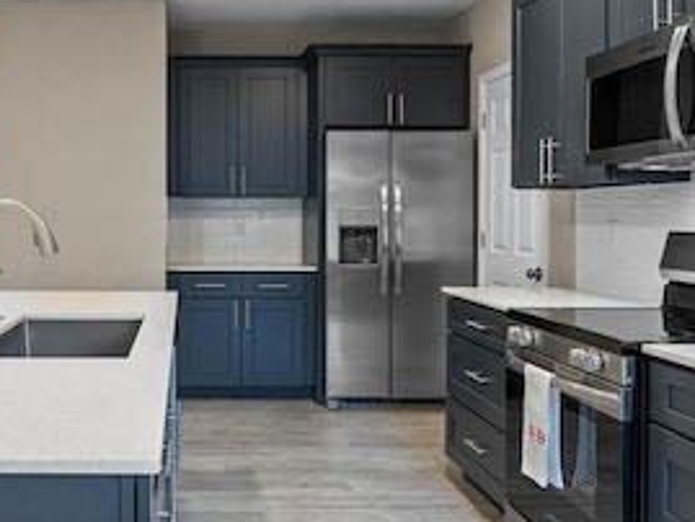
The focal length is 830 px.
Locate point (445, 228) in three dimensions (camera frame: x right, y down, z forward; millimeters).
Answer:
(581, -212, 5431)

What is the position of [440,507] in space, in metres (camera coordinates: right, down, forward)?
(0.36, 1.02, 3.67)

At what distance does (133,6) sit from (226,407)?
2.56m

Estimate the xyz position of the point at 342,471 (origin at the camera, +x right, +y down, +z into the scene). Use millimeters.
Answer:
(-49, 993, 4063)

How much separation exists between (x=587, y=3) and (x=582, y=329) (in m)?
1.35

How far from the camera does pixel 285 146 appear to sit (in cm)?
563

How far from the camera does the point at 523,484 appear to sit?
10.1 ft

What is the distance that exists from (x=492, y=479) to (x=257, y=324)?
7.49 feet

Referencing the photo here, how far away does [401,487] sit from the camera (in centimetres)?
390

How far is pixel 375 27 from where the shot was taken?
5.79m

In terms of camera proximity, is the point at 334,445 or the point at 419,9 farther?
the point at 419,9

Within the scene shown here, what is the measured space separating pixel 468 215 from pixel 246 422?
1.91 meters

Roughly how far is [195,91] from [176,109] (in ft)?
0.57

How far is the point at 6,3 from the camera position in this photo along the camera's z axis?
459 centimetres

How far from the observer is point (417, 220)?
5381mm

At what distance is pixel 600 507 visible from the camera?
2.58 metres

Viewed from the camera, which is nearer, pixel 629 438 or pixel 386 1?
pixel 629 438

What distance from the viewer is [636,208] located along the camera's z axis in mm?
3666

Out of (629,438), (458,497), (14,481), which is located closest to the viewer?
(14,481)

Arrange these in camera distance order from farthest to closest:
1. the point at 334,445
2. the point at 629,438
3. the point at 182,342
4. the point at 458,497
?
the point at 182,342
the point at 334,445
the point at 458,497
the point at 629,438

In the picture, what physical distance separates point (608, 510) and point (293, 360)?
3.14 metres

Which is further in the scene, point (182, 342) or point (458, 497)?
point (182, 342)

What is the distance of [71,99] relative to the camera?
4.67 meters
